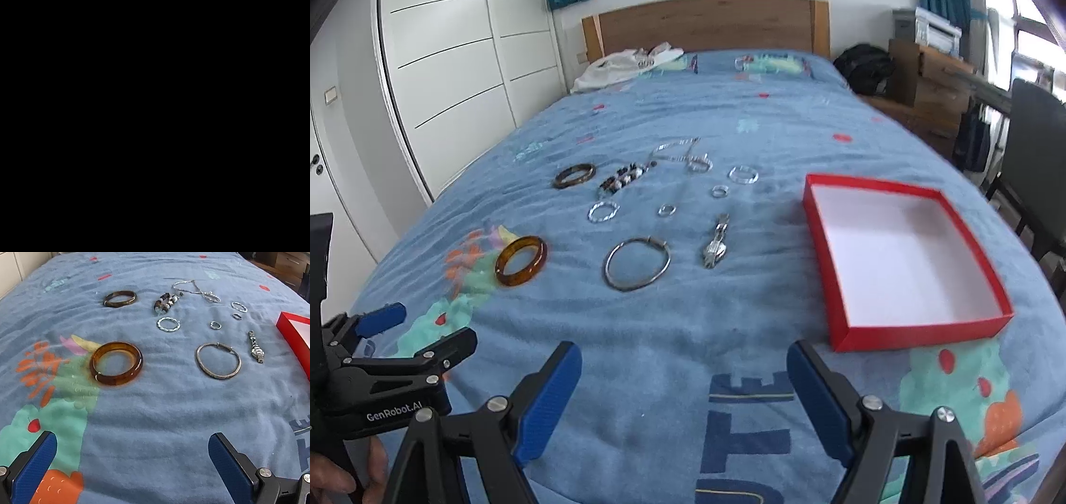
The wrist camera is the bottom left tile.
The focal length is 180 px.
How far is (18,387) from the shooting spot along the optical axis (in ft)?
0.739

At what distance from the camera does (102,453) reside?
17.2 cm

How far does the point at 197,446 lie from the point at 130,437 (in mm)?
71

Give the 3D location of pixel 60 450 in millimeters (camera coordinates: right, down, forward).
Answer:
(-105, 83, 174)

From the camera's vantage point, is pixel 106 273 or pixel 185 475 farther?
pixel 106 273

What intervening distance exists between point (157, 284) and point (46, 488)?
47.1cm

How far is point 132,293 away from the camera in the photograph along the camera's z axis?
0.382 metres

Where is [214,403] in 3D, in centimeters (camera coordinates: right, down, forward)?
(7.5, 3.1, 21.4)

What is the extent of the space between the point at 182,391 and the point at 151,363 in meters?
0.062

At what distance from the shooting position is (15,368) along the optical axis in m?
0.249

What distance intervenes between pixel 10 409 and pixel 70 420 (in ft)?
0.373

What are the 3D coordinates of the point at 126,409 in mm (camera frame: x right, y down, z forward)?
(-32, 37, 206)

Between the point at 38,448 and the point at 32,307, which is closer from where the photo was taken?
the point at 38,448

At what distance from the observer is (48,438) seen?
0.290ft

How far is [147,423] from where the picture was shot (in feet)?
0.641

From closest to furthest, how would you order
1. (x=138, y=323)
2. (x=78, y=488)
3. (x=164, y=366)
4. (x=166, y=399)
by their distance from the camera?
(x=78, y=488) → (x=166, y=399) → (x=164, y=366) → (x=138, y=323)

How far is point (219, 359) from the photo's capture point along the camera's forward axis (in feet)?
0.861

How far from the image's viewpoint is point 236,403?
21.2 cm

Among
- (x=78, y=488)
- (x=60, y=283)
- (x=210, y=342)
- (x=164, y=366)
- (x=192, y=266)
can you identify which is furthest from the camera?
(x=192, y=266)

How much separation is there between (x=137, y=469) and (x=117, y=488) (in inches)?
1.10

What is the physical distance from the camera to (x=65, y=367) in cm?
24.8

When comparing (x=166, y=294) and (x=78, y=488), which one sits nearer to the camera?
(x=78, y=488)

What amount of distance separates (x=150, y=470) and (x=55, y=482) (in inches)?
4.04
